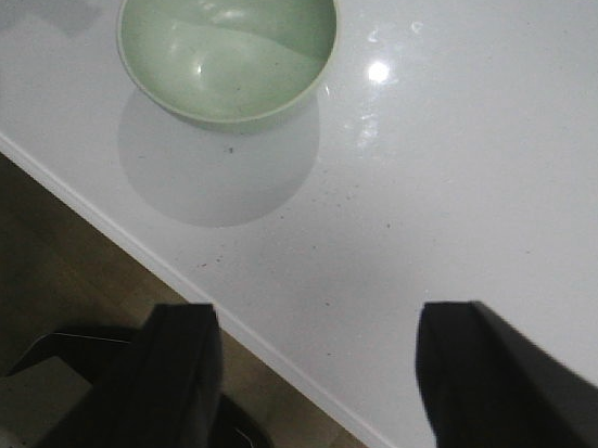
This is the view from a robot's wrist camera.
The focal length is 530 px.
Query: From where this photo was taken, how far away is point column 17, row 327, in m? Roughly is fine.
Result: 1.05
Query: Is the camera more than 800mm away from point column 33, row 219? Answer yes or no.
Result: Yes
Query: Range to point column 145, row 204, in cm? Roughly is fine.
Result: 37
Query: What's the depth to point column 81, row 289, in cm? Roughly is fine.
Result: 107
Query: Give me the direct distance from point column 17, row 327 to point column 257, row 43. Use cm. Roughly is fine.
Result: 89
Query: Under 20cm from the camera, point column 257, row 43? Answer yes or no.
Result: No
